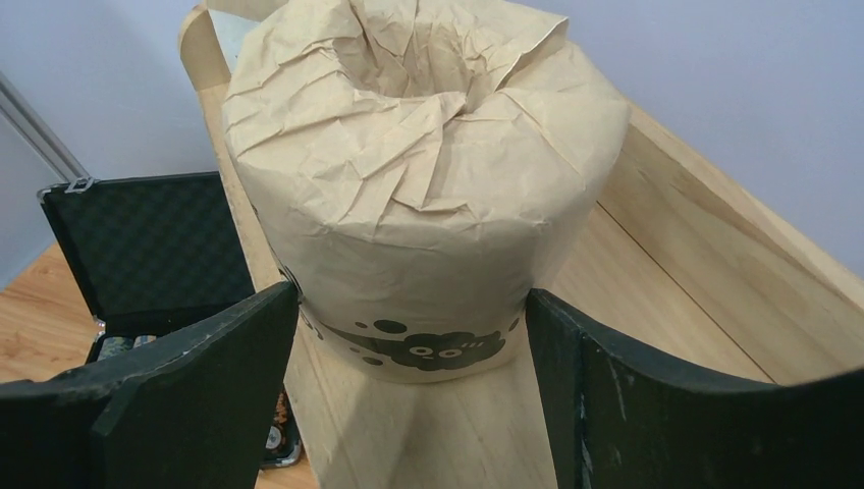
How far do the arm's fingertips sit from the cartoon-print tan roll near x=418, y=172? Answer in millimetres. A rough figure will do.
Roughly 63 mm.
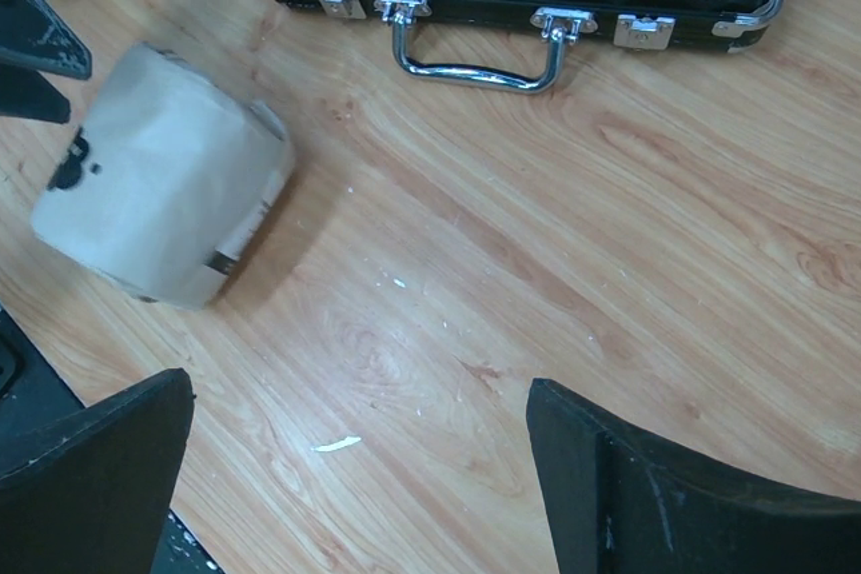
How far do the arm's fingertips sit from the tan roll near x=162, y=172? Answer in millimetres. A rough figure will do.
Roughly 199 mm.
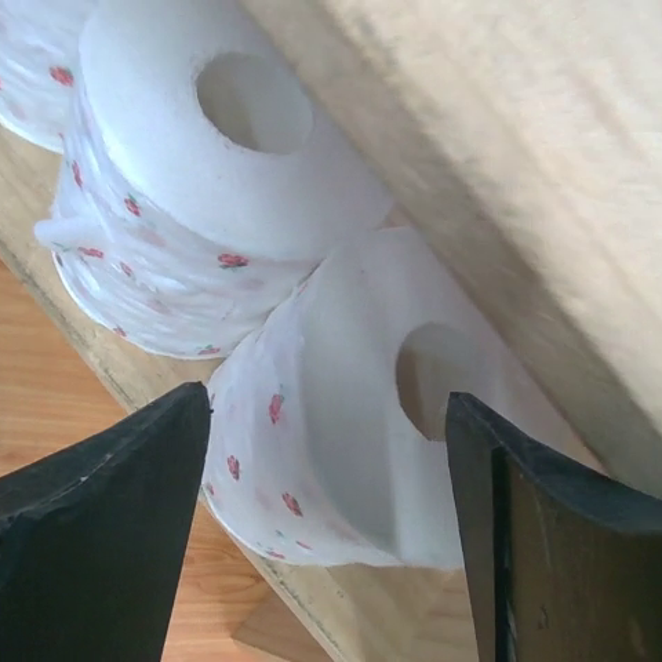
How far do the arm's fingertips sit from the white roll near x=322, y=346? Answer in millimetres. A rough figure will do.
Roughly 25 mm.
